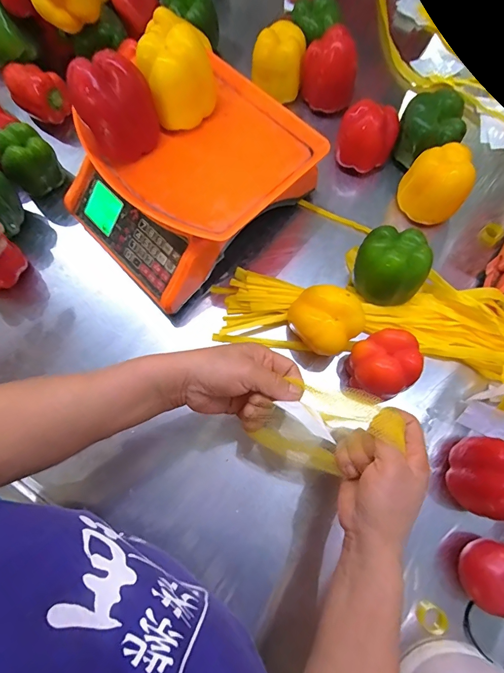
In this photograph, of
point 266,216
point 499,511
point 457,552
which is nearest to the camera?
point 499,511

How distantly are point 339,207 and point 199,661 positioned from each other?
59.2 cm

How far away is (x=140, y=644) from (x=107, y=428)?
0.181 m

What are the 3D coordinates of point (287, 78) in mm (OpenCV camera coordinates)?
(57, -412, 584)

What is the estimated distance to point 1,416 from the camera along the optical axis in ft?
1.013

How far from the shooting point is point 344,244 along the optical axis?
21.36 inches

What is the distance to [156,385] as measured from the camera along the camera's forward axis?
33.9cm

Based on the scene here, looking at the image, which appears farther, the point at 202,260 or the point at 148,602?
the point at 202,260

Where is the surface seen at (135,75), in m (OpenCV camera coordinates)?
(-0.122, -0.274, 0.384)

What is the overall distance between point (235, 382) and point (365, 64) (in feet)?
3.031

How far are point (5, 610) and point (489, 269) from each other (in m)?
0.608

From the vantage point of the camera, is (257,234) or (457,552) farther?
(257,234)

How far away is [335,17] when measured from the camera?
22.40 inches

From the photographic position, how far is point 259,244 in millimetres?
576

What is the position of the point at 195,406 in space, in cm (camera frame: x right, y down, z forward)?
(-5.6, 7.0, 36.3)

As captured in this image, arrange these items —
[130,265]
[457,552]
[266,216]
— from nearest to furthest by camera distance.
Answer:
[457,552] < [130,265] < [266,216]

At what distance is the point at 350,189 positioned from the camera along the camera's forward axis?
0.601 metres

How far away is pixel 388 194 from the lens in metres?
0.597

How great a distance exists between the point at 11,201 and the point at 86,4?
1.004 ft

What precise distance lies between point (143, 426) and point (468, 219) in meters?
0.593

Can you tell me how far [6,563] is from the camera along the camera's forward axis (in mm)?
199

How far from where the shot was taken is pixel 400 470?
0.309 meters

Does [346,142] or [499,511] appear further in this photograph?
[346,142]
